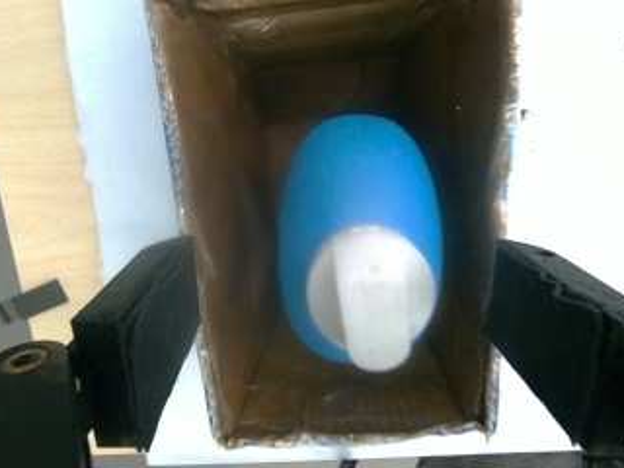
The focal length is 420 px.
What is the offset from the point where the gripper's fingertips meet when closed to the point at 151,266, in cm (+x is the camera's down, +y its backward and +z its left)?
(-0.1, 3.0, 3.8)

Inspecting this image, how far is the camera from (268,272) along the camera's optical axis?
9.71 inches

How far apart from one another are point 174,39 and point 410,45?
0.147m

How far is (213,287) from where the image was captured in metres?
0.149

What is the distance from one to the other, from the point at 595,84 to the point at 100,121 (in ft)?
1.101

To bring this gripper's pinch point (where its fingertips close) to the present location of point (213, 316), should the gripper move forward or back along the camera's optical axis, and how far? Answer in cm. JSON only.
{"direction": "forward", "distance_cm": 3.4}

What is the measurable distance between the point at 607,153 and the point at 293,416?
0.270m

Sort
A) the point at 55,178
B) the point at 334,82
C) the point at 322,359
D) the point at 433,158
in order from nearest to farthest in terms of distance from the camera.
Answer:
1. the point at 433,158
2. the point at 322,359
3. the point at 334,82
4. the point at 55,178

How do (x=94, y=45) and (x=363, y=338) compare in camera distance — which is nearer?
(x=363, y=338)

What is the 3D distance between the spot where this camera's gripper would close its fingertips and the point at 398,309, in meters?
0.021

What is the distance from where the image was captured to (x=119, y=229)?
1.016ft

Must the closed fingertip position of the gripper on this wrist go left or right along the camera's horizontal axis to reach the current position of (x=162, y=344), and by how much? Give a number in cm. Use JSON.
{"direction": "left", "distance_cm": 3.4}

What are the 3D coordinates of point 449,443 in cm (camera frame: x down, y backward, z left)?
(16.5, -33.4, -10.8)

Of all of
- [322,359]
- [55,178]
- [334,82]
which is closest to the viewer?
[322,359]

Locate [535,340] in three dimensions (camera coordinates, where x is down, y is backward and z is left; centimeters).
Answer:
(2.1, -8.4, -4.4)

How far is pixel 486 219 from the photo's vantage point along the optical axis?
0.134 metres

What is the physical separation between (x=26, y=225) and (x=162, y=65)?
27.2cm

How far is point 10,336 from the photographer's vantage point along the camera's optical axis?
1.022m

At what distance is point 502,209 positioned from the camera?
0.130 metres

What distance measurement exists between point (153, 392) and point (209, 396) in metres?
0.079

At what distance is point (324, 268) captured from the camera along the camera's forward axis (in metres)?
0.117

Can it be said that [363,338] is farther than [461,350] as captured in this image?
No

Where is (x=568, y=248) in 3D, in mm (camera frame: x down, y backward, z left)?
(10, -301, -180)

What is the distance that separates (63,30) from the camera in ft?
0.950

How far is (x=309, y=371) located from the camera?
7.71 inches

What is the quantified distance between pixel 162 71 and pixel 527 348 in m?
0.120

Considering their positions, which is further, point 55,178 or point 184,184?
point 55,178
